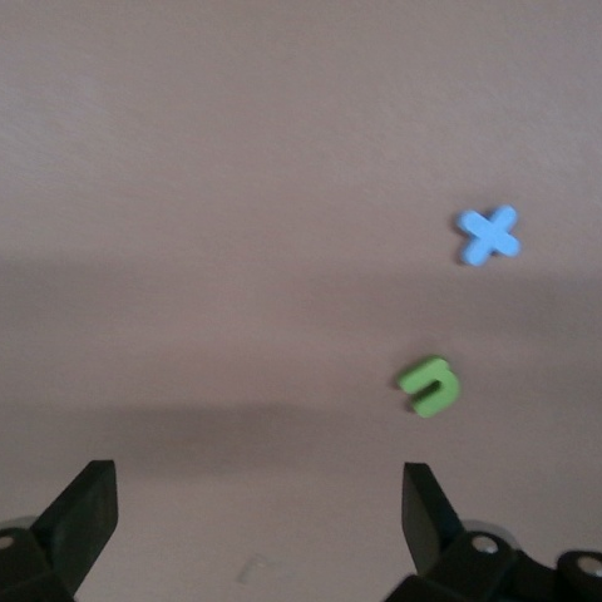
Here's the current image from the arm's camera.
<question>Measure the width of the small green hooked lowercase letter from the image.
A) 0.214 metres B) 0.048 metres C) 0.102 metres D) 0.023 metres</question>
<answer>D</answer>
